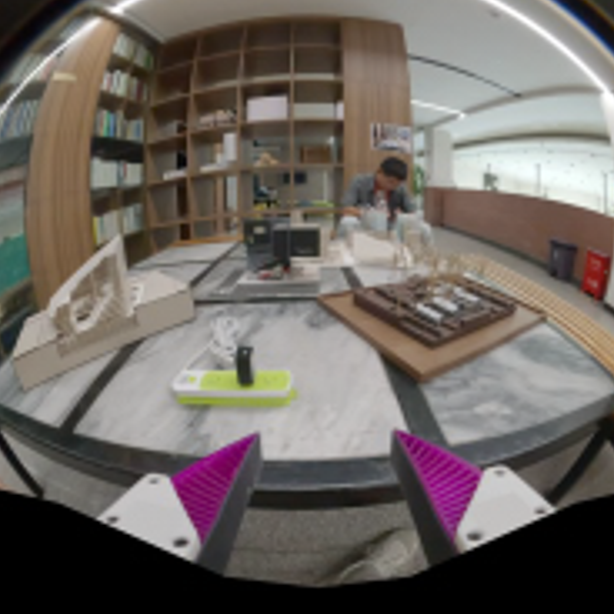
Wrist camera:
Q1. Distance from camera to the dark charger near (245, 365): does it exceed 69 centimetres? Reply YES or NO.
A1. NO

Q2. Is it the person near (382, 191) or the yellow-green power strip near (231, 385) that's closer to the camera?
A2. The yellow-green power strip is nearer.

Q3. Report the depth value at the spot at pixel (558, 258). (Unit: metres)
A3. 3.084 metres.

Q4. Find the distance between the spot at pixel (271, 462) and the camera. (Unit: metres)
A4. The camera is 0.330 metres from the spot at pixel (271, 462).

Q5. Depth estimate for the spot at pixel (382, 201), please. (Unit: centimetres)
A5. The spot at pixel (382, 201) sits about 186.8 centimetres away.

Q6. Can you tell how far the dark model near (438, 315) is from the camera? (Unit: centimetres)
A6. It's roughly 62.6 centimetres from the lens.

